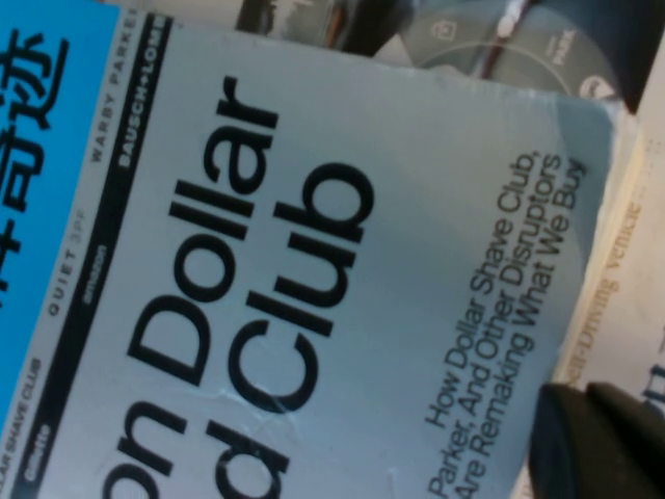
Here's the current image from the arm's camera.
how far is it the surface at (615, 348) to the surface at (394, 440)

About 5.2 centimetres, straight-line.

Between the surface at (111, 183) and the surface at (536, 257), how far is it?

Approximately 10.7 centimetres.

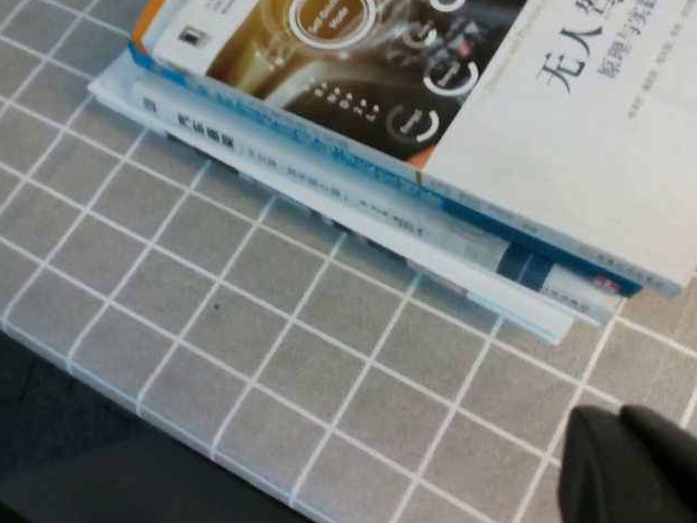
how far is it the surface at (174, 181) to the surface at (547, 453)

About 26.0 centimetres, straight-line.

Between the surface at (592, 24) and the surface at (492, 174), how far is it?

Approximately 8.0 centimetres.

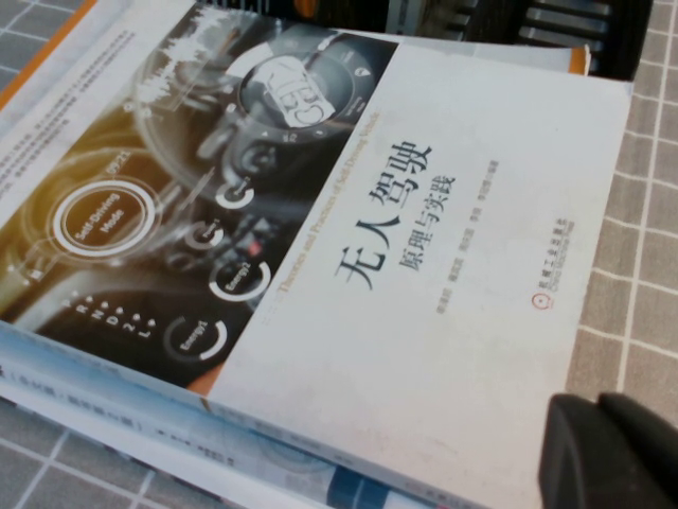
how far is it the surface at (457, 366) to the surface at (415, 340)

About 1.6 centimetres, straight-line.

Between the surface at (87, 169) and the surface at (642, 187), how far is it?

Approximately 31.8 centimetres.

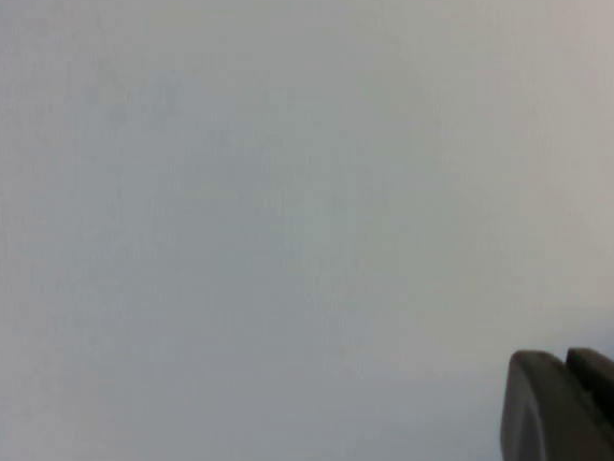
how far is it the surface at (594, 451) to the surface at (528, 394)

About 2.0 centimetres, straight-line.

Between the surface at (558, 395) and the surface at (522, 435), how far is it?

Approximately 1.4 centimetres.

